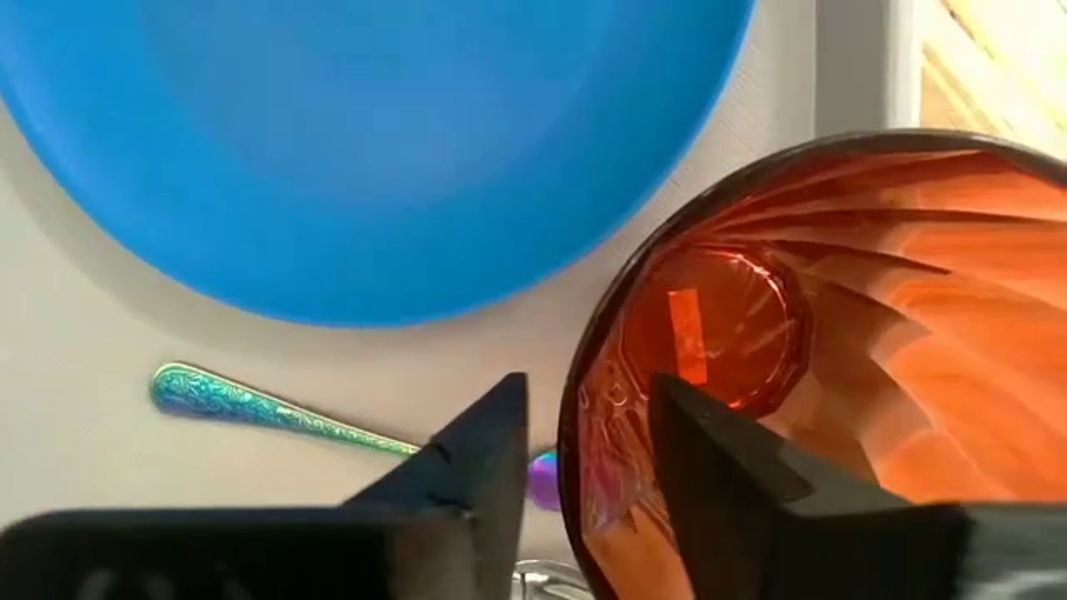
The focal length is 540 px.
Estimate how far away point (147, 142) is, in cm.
17.7
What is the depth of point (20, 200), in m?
0.196
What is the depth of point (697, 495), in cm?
8.1
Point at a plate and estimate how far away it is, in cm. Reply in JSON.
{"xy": [357, 159], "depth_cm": 18.2}
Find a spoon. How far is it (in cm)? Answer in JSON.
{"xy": [190, 392], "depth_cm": 19.6}
